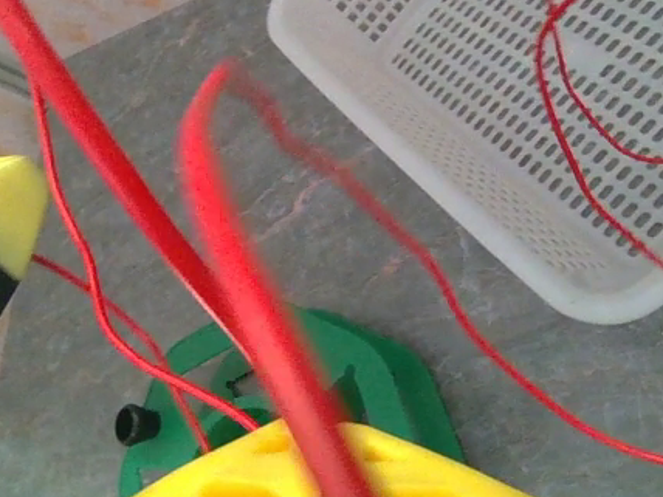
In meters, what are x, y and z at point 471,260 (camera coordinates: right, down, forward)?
(0.100, 0.009, 0.431)

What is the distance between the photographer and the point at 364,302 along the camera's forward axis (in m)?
0.474

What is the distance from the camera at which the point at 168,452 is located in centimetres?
45.7

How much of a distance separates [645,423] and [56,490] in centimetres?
56.3

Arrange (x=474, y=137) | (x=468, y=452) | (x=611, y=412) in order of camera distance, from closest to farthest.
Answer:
(x=611, y=412) < (x=468, y=452) < (x=474, y=137)

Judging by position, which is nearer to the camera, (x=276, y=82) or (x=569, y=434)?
(x=569, y=434)

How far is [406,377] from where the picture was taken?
0.423 m

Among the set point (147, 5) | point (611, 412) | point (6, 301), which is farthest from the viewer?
point (147, 5)

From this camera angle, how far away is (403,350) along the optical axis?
1.412 feet

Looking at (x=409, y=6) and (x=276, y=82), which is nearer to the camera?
(x=409, y=6)

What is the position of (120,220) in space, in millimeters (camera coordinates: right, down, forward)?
(-235, -31, 675)

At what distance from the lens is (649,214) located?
368 millimetres

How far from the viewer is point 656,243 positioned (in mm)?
362

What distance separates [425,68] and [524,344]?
0.230 metres

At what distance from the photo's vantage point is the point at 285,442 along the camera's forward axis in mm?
85

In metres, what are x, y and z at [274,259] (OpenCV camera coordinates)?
(-0.050, 0.009, 0.535)

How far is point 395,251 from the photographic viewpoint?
468mm

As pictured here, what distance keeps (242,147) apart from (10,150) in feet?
1.518

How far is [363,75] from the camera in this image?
462 mm

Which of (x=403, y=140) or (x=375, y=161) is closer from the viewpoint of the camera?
(x=403, y=140)

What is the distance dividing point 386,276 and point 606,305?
0.210m

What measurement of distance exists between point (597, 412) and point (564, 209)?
12.9cm

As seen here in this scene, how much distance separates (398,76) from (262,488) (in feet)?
1.510
